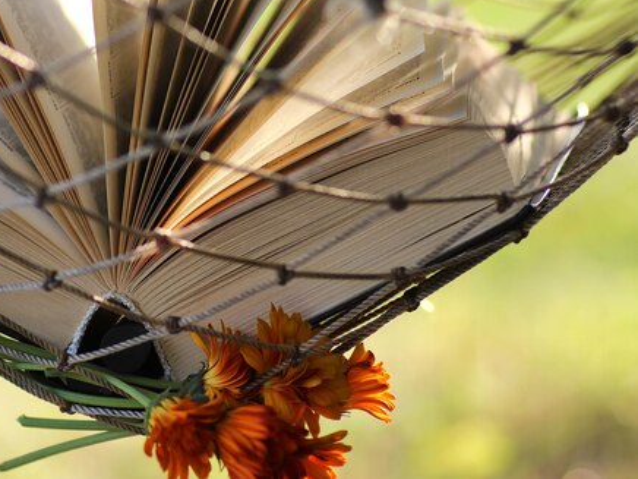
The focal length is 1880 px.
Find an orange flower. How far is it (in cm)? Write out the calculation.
Location: (302, 377)
Opposite edges: (261, 320), (329, 418)
Apparent span = sqrt((329 - 261)**2 + (418 - 320)**2) = 119 px
Actual span ~ 4.2 cm
Distance from the camera = focal length * actual span / apparent span = 1880 * 4.2 / 119 = 66.4 cm
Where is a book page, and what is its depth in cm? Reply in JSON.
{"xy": [49, 28], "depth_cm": 66.3}
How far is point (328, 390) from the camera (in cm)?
66.0
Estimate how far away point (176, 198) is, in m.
0.651
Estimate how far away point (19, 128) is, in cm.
65.2
